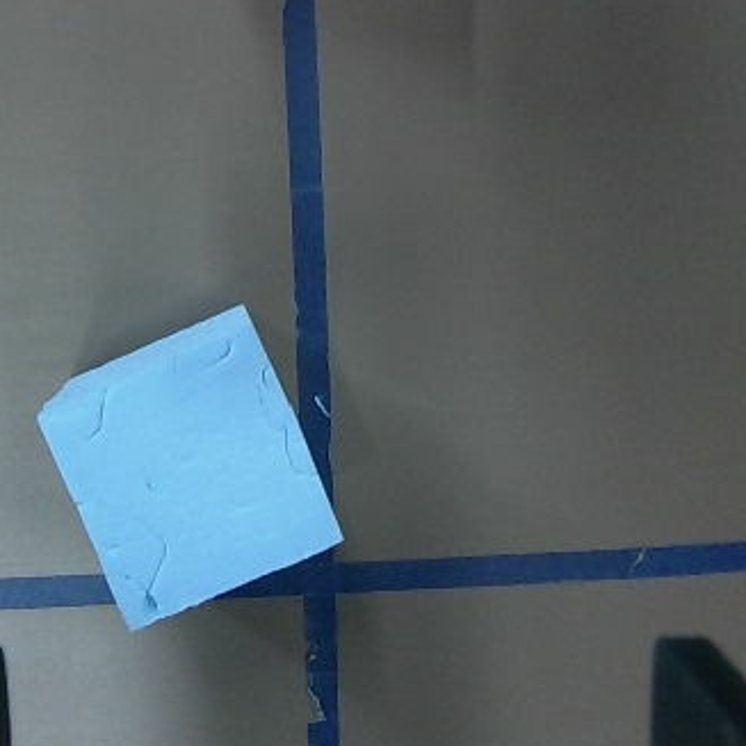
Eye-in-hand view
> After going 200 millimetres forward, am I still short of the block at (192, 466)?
no
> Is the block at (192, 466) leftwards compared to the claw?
yes
